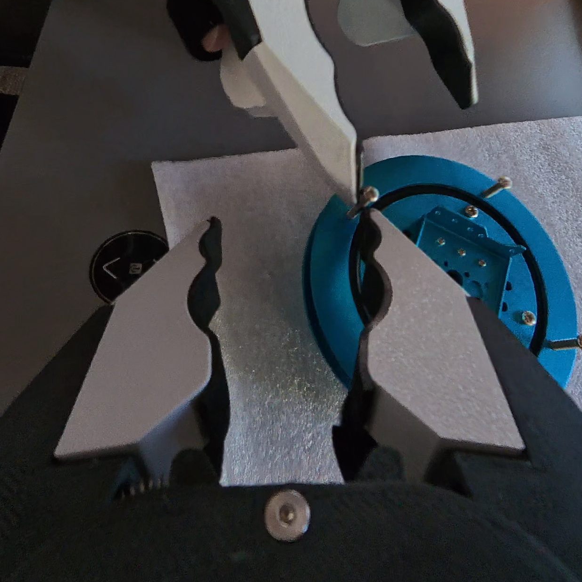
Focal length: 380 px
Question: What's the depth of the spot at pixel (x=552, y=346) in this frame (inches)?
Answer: 6.3 in.

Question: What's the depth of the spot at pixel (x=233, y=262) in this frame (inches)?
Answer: 6.7 in.

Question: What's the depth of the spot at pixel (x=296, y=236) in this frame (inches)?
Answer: 7.1 in.

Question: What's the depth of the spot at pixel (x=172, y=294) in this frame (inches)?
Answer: 3.8 in.

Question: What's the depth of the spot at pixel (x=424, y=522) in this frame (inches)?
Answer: 2.1 in.

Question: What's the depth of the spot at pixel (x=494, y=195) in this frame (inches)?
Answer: 6.9 in.

